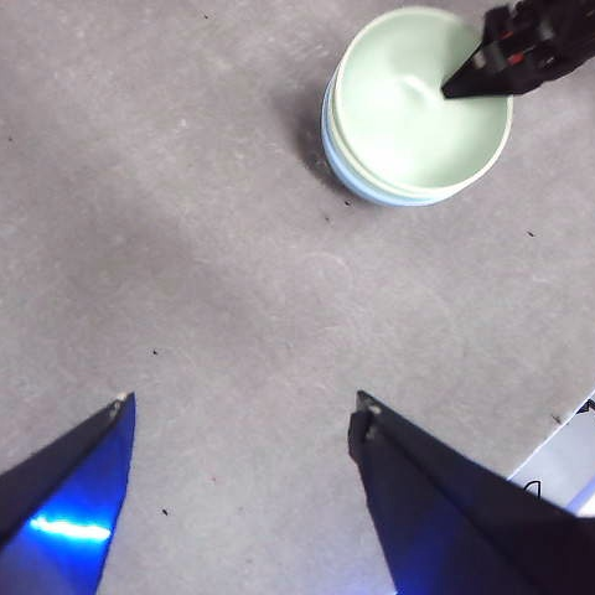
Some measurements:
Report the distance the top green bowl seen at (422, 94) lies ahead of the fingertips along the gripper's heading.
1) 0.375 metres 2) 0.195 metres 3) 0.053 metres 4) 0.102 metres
1)
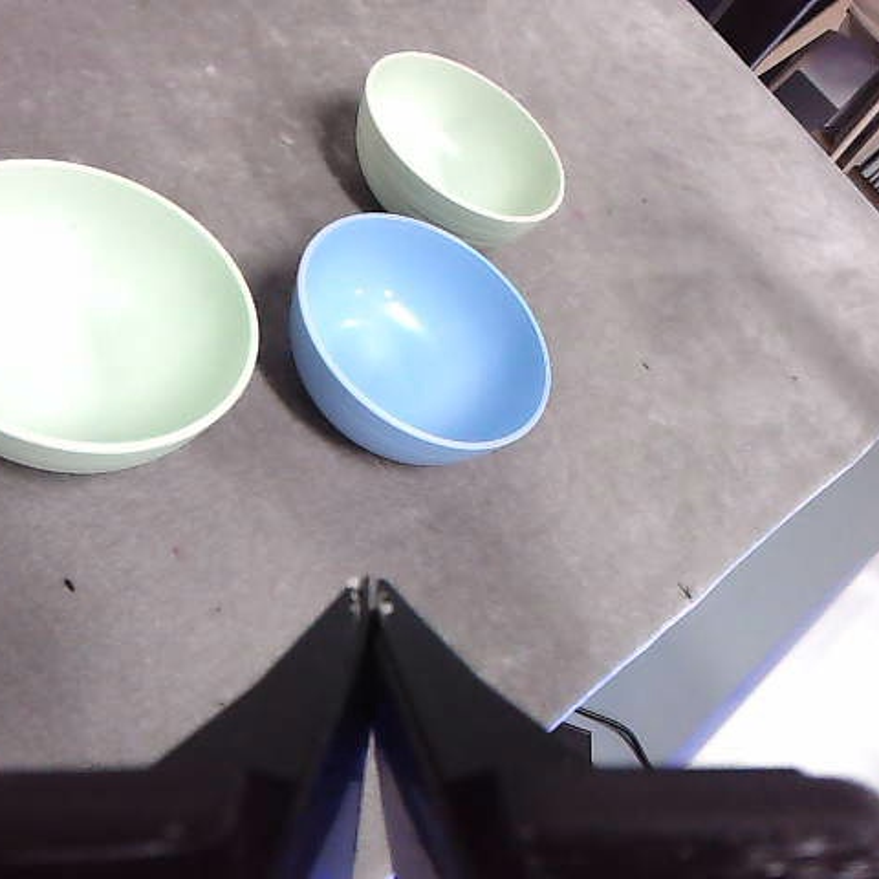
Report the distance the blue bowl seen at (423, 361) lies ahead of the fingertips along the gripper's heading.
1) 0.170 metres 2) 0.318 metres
2)
